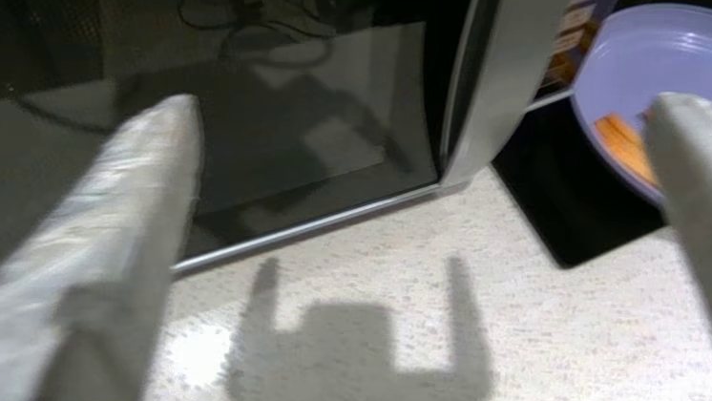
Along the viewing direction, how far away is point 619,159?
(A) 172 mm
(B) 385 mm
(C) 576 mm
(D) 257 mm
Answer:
B
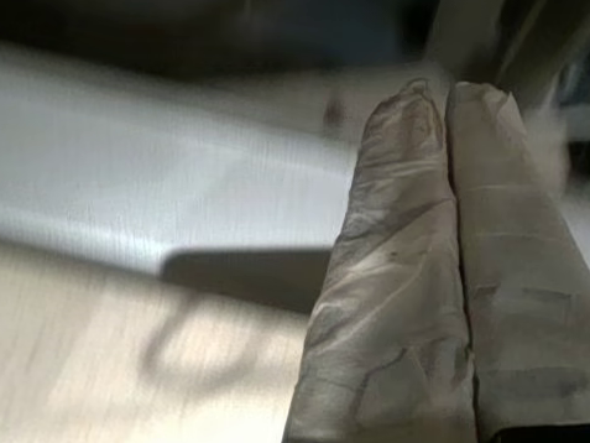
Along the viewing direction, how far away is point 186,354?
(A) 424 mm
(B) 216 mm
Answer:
A
